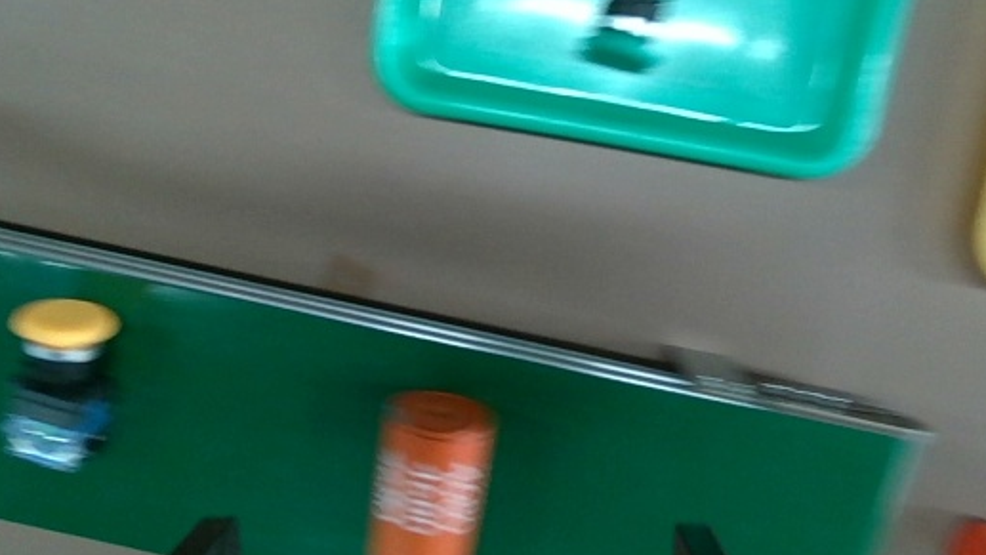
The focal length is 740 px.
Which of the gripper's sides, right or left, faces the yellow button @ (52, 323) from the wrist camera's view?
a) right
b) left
b)

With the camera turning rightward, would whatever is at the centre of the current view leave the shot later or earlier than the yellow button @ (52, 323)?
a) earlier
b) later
b)

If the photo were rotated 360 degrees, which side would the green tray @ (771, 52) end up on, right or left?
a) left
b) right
b)

